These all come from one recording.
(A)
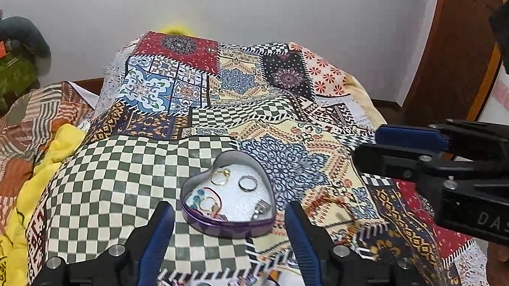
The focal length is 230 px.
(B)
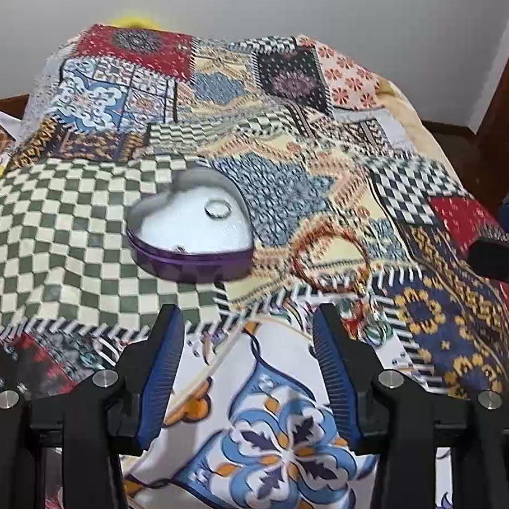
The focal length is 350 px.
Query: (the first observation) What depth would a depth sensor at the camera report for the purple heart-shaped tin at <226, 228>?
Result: 21.8 cm
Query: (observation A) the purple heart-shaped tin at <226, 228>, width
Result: 9.7 cm
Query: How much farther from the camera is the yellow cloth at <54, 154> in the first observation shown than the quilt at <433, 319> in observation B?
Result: 14.0 cm
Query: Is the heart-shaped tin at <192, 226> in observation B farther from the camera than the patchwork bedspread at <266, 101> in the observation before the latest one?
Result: no
